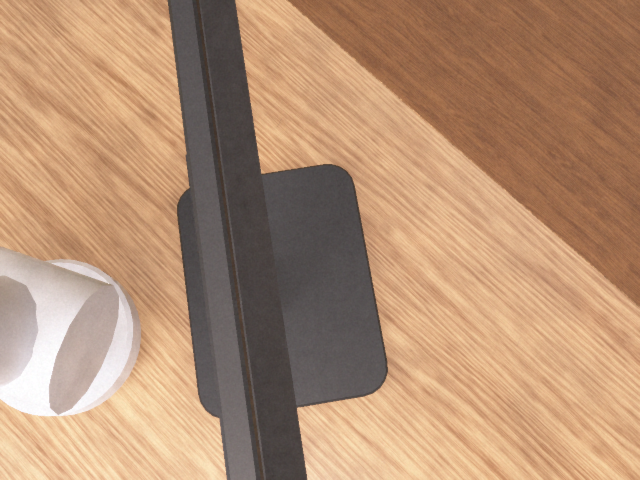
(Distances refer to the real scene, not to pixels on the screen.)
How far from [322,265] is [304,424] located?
0.468 ft

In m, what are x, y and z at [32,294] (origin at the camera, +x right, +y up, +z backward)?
(-0.204, -0.039, -0.490)

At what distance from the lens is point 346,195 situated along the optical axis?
0.652 meters

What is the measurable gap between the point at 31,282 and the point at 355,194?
29.7 centimetres

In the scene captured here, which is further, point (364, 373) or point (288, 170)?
point (288, 170)

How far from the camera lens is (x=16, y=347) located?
1.482 ft

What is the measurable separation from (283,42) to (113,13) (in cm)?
17.9

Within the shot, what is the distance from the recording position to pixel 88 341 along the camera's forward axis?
0.524 m

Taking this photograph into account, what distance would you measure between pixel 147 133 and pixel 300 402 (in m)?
0.299

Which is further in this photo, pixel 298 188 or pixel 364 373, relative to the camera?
pixel 298 188

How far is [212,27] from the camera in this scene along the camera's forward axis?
237 millimetres

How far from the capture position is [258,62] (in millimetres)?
697

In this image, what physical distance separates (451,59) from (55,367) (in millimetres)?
1166

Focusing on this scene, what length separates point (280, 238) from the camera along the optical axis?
0.642 m

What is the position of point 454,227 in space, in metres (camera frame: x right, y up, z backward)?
(0.127, 0.012, -0.654)

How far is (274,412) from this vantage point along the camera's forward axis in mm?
239

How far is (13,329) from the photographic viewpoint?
1.469 feet

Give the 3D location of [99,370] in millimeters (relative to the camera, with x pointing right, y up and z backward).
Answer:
(-182, -108, -570)

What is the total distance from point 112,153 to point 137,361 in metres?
0.204

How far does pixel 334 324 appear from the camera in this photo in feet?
2.040
